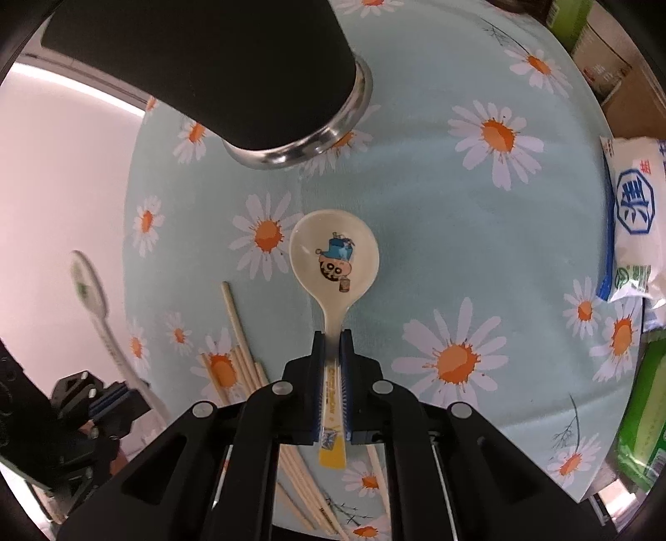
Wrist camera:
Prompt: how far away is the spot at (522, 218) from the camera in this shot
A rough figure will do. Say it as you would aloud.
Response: eleven centimetres

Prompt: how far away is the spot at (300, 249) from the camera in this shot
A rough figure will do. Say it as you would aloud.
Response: eleven centimetres

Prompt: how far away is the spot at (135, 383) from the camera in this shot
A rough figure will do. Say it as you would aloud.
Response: nine centimetres

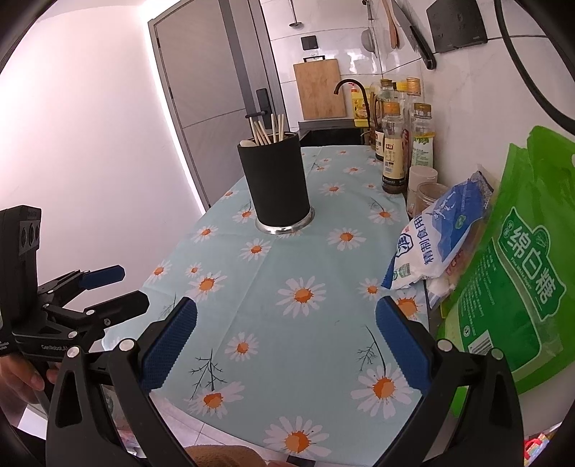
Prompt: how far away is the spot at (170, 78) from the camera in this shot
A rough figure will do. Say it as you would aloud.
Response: one hundred eighteen centimetres

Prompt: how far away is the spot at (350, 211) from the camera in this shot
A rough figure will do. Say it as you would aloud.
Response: forty-two centimetres

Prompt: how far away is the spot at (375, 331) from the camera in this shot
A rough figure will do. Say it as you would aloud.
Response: twenty-two centimetres

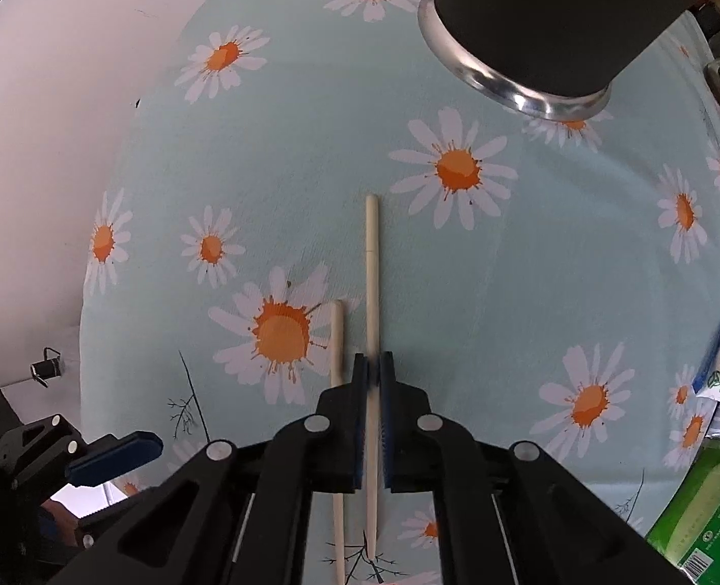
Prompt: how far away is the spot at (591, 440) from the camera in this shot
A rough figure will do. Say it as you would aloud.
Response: twelve centimetres

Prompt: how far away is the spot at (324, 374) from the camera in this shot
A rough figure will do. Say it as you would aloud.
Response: thirteen centimetres

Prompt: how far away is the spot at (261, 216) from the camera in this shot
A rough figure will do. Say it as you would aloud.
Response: thirteen centimetres

